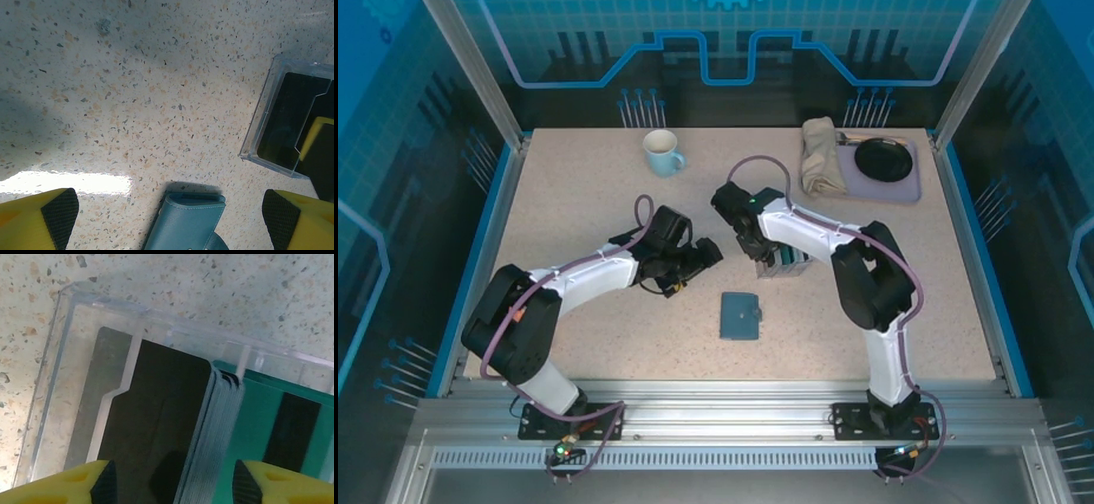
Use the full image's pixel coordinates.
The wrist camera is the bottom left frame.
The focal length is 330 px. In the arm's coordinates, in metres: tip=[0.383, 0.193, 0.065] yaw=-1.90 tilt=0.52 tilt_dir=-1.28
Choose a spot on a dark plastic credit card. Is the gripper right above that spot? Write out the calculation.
Dark plastic credit card: at (153, 419)
Spot straight below the gripper: (172, 472)
Gap right in the picture: about -0.003 m
Gap up in the picture: about 0.016 m
Picture right, in the arm's axes = (cos(yaw), sin(yaw)) = (cos(-1.90), sin(-1.90)) = (-0.323, -0.946)
Picture up, in the arm's axes = (-sin(yaw), cos(yaw)) = (0.946, -0.323)
Move = gap right * picture right + gap up * picture up = -0.003 * (-0.323, -0.946) + 0.016 * (0.946, -0.323) = (0.016, -0.002) m
Goal = tip + move = (0.383, 0.193) + (0.016, -0.002) = (0.399, 0.191) m
Distance to move = sqrt(0.016^2 + (-0.002)^2) = 0.016 m
Lined up (within 0.02 m)? 0.016 < 0.02, so yes
